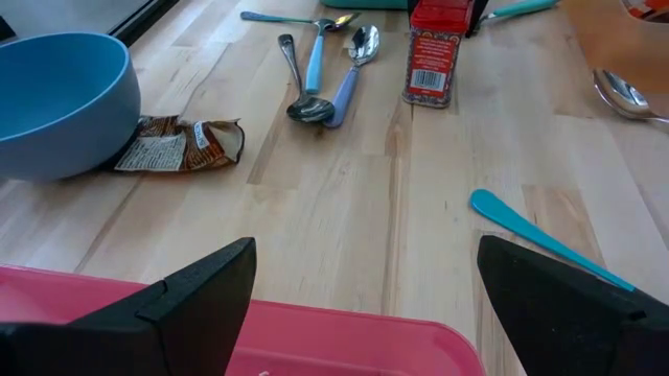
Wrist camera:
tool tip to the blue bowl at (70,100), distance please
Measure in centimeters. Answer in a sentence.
Measured from the fingertips, the blue bowl at (70,100) is 36.2 centimeters away.
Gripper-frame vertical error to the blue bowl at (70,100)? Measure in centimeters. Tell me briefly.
It's 2.7 centimeters up in the gripper's frame.
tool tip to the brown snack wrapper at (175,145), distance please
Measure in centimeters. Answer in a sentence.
Measured from the fingertips, the brown snack wrapper at (175,145) is 25.1 centimeters away.
